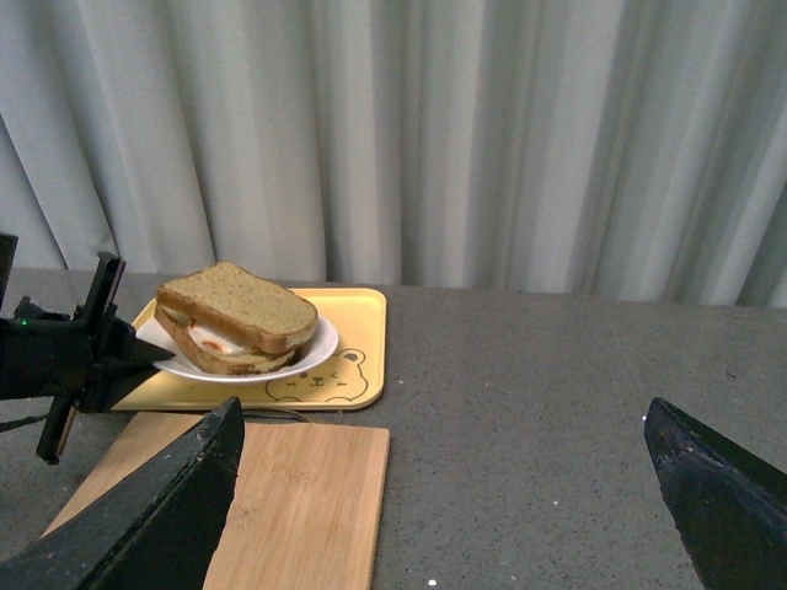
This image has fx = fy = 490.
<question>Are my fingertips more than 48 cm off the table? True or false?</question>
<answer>false</answer>
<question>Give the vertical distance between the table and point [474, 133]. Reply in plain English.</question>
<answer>Its height is 21.4 cm.</answer>
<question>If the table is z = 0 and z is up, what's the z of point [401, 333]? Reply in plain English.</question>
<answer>Its height is 0.0 cm.</answer>
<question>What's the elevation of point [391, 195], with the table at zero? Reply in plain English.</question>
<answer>Its height is 12.9 cm.</answer>
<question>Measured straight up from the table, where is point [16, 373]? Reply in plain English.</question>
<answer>It's 13.6 cm up.</answer>
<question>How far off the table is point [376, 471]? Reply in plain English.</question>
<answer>It's 1.7 cm up.</answer>
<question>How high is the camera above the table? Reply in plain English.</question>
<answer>The camera is at 34.2 cm.</answer>
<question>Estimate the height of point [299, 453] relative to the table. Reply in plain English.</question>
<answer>It's 1.6 cm up.</answer>
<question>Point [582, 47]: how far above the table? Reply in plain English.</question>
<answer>Its height is 31.1 cm.</answer>
